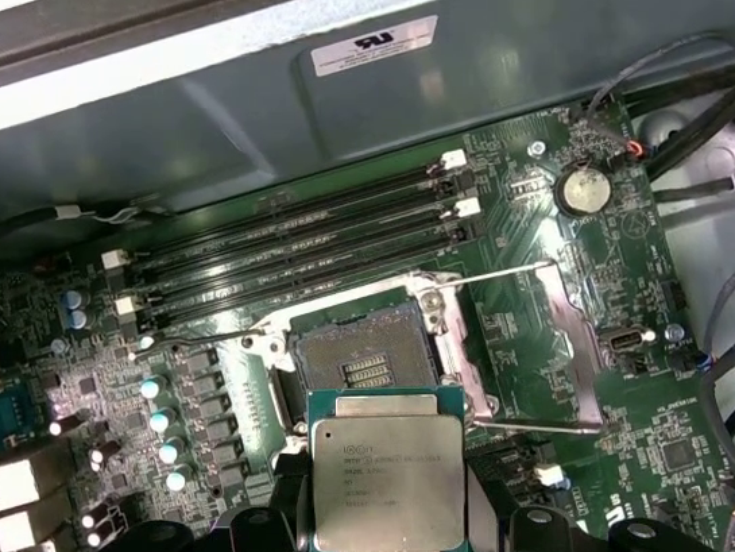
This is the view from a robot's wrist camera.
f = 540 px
I'm trying to figure out if the point at (224, 103) or the point at (576, 340) is closer to the camera. Which?
=> The point at (224, 103)
I'm trying to figure out if the point at (189, 163) or the point at (399, 323) is closer to the camera. Which?
=> The point at (189, 163)
I'm trying to figure out if the point at (42, 100) or the point at (84, 456) is closer to the camera. Which?
=> The point at (42, 100)
Give me the depth of the point at (123, 39). Roughly is fine.
=> ~9 centimeters
